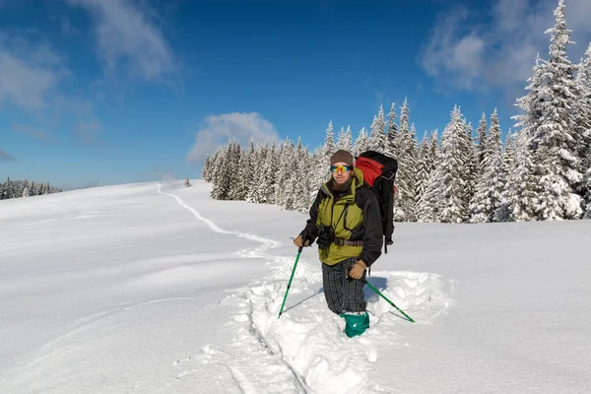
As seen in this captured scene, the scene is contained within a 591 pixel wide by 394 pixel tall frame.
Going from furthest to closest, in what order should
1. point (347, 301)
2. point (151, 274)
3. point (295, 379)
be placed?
point (151, 274) > point (347, 301) > point (295, 379)

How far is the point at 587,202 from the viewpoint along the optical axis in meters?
22.9

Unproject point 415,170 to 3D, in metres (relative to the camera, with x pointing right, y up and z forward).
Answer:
(14.14, 3.08, 40.06)

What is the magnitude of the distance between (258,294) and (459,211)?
3185 cm

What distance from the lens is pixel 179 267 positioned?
9.58 metres

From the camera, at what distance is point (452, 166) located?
33.6m

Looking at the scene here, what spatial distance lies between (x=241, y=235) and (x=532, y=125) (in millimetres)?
22092

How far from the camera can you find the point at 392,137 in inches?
1395

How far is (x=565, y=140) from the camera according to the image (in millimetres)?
22844

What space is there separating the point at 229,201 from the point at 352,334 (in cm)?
5850

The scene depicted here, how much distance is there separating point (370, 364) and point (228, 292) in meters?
3.46

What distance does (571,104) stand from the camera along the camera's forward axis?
2294 cm

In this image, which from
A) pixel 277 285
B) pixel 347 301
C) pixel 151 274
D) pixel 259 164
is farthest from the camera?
pixel 259 164

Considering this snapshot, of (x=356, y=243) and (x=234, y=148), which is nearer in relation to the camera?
(x=356, y=243)

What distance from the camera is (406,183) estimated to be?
115 feet

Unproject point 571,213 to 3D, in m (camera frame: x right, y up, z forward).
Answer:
(17.93, -1.05, 22.00)

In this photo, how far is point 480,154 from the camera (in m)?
43.2

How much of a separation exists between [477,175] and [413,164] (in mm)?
9227

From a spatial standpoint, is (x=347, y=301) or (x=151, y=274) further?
(x=151, y=274)

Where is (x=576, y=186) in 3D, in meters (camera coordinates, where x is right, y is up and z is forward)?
(19.39, 0.71, 23.38)

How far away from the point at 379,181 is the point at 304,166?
5793cm

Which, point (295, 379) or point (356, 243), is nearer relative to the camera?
point (295, 379)

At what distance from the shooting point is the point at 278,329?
4.55 m
